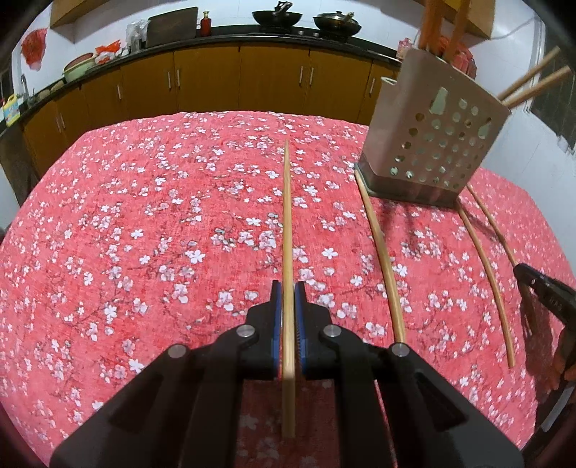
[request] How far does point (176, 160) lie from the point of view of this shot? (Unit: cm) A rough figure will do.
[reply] Point (176, 160) sits about 20cm away.
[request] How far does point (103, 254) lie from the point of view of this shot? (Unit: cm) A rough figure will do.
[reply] Point (103, 254) sits about 12cm away.
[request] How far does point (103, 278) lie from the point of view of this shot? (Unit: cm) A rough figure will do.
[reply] Point (103, 278) sits about 11cm away.
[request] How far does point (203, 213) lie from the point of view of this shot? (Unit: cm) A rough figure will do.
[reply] Point (203, 213) sits about 16cm away.
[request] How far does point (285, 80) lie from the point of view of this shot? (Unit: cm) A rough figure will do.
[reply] Point (285, 80) sits about 102cm away.
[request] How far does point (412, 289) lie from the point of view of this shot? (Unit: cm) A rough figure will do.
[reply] Point (412, 289) sits about 14cm away.
